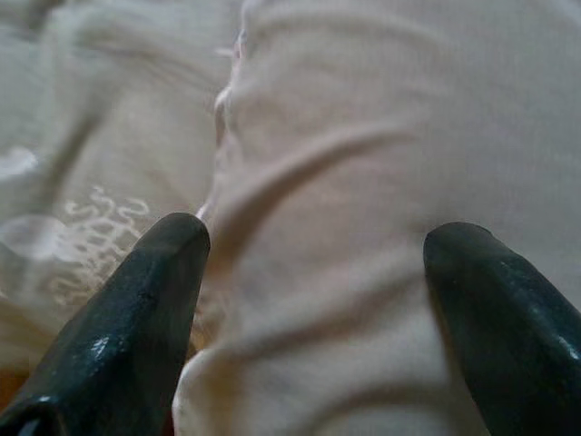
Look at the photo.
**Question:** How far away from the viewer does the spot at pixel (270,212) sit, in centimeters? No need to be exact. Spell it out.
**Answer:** twelve centimetres

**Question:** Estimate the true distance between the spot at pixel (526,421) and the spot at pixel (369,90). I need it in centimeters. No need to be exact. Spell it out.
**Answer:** nine centimetres

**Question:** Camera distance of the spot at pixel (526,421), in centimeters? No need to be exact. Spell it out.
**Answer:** six centimetres

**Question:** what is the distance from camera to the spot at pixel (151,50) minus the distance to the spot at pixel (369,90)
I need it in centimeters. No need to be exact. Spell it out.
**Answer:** ten centimetres

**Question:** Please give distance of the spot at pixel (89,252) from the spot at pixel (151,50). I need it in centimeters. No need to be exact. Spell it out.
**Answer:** twelve centimetres

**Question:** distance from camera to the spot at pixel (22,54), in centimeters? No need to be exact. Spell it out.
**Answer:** twenty centimetres

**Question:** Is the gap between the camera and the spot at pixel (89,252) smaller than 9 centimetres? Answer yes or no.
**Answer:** no

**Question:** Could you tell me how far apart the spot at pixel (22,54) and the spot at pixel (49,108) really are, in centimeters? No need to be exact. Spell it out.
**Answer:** three centimetres

